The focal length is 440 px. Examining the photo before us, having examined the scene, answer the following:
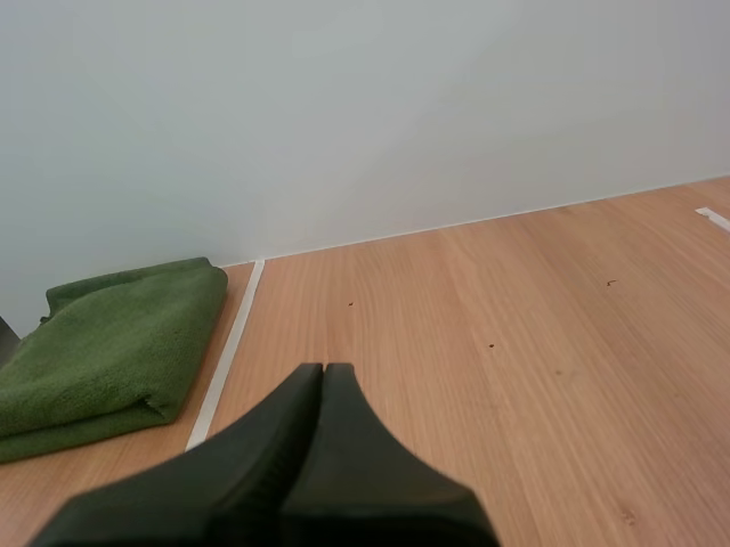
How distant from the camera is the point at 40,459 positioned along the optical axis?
0.31m

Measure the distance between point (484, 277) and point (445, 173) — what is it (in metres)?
0.13

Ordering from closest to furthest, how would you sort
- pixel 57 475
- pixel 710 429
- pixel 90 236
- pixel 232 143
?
pixel 710 429 → pixel 57 475 → pixel 232 143 → pixel 90 236

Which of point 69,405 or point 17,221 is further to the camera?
point 17,221

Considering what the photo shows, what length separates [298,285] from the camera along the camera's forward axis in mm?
440

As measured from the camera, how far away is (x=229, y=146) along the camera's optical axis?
17.14 inches

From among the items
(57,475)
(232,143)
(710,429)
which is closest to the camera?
(710,429)

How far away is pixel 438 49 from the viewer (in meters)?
0.40

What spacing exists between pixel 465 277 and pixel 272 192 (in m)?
0.22

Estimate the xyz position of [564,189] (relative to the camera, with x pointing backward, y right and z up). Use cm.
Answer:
(-46.8, 20.2, 8.6)

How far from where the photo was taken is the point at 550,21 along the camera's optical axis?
1.262 ft

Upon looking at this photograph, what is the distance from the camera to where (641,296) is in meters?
0.33

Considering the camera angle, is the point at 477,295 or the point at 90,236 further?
the point at 90,236

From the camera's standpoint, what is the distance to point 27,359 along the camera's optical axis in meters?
0.36

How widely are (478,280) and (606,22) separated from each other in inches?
10.00

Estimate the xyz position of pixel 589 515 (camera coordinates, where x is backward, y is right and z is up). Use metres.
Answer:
(-0.208, 0.102, -0.116)

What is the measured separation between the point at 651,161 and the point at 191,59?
0.46 metres

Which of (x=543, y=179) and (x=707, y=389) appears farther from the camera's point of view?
(x=543, y=179)

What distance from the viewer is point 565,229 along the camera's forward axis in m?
0.43

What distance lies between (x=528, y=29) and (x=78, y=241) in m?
0.51

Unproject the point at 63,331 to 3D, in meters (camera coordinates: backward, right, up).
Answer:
(-0.384, -0.271, -0.053)

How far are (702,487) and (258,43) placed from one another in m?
0.43

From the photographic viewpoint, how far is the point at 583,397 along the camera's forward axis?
0.872 feet
